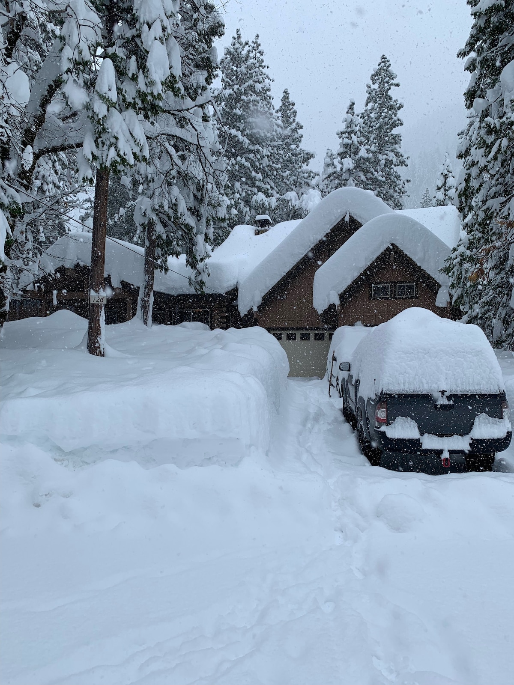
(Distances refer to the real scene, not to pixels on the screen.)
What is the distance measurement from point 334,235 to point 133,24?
10.9 meters

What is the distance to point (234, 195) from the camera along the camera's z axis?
2886 cm

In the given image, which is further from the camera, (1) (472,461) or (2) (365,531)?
(1) (472,461)

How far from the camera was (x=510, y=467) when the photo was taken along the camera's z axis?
5422mm

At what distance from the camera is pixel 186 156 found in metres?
11.3

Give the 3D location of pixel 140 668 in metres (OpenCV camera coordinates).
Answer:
(-0.62, 1.73, 2.16)

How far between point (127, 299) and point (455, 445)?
1596cm

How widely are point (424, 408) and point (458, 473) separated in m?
1.03

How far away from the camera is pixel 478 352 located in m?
5.00

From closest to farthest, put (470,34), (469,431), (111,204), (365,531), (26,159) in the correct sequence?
(365,531), (469,431), (26,159), (470,34), (111,204)

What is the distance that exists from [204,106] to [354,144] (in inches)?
1005

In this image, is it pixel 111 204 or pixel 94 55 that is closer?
pixel 94 55

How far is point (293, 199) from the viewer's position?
33438 mm

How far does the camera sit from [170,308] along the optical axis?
18344 millimetres

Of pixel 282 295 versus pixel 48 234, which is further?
pixel 282 295

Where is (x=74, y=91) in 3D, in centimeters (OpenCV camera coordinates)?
(-262, -360, 584)

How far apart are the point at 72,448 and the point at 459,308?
13.6 metres

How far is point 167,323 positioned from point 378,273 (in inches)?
369

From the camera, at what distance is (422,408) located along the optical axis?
482 cm

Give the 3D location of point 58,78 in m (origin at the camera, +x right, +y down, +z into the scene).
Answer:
(-3.09, -4.12, 6.35)

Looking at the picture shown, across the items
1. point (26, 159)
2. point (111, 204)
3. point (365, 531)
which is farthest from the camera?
point (111, 204)

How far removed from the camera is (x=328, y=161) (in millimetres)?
34938

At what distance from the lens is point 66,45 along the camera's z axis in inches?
219
